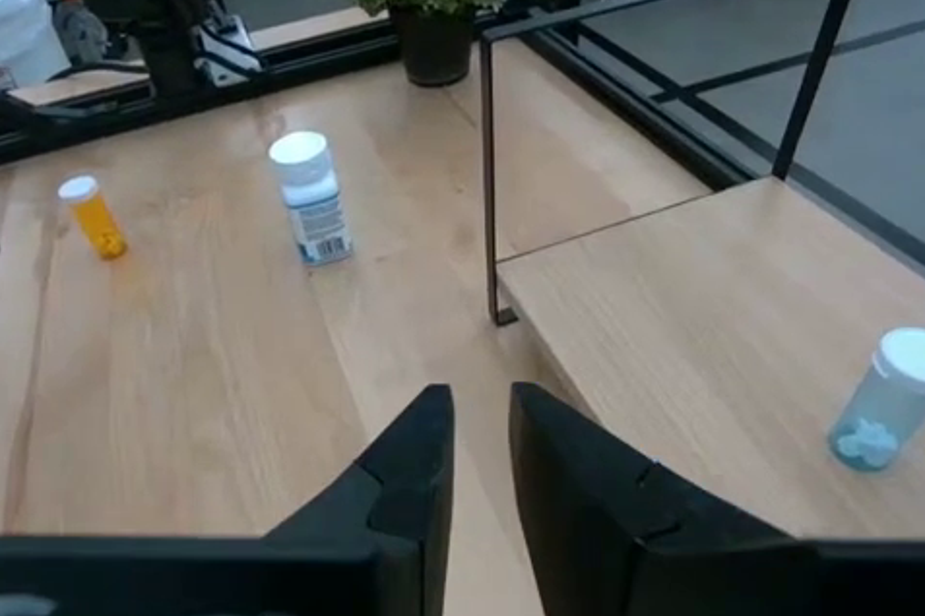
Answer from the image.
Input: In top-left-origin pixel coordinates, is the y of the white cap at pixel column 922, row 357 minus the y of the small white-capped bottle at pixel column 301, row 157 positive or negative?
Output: Positive.
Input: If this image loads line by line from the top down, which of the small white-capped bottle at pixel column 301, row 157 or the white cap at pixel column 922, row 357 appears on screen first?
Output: The small white-capped bottle.
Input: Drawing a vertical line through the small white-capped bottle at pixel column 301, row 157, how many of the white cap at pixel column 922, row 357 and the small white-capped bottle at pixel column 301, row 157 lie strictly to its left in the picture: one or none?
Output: None.
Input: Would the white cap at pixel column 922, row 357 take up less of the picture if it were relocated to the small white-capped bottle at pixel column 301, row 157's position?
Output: Yes.
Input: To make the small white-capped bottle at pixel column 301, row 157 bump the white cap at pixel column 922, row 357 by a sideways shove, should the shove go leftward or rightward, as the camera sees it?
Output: Rightward.
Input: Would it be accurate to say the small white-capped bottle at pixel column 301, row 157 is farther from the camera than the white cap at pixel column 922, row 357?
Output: Yes.
